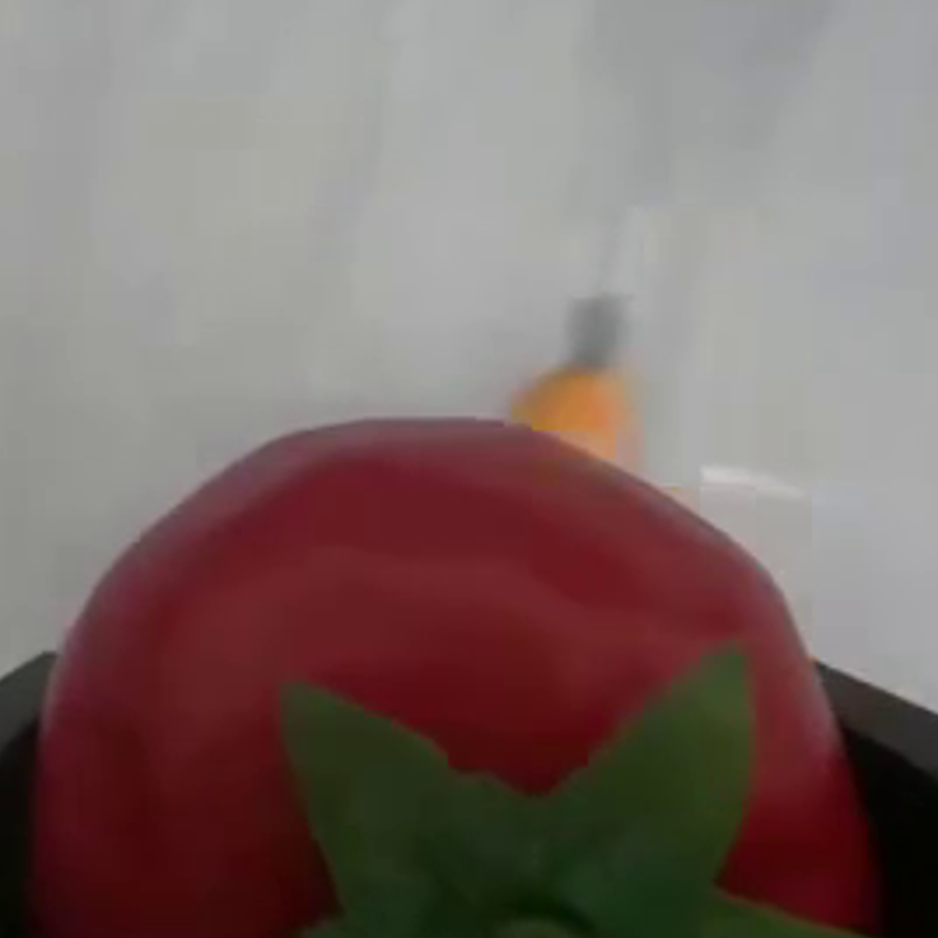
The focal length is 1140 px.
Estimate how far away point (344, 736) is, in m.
0.07
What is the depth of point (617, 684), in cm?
7.1
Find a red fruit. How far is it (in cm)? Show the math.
Position in the image: (428, 568)
Opposite edges: (40, 775), (848, 775)
Size in the image = 848 - 40 = 808 px
Physical size ≈ 5.5 cm
Distance from the camera = focal length * physical size / size in the image = 1140 * 5.5 / 808 = 7.8 cm
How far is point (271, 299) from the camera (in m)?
0.18
